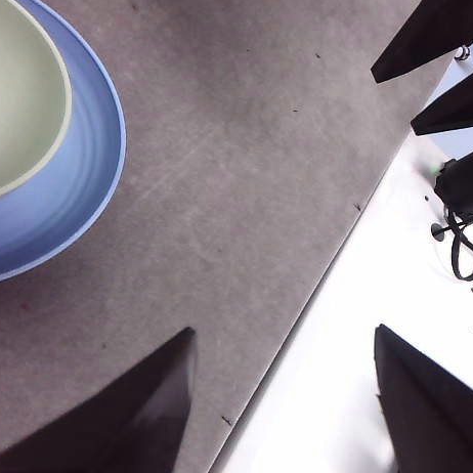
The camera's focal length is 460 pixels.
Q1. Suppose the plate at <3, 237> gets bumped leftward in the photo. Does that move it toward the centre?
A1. no

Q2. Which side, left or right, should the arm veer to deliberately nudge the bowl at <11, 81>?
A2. left

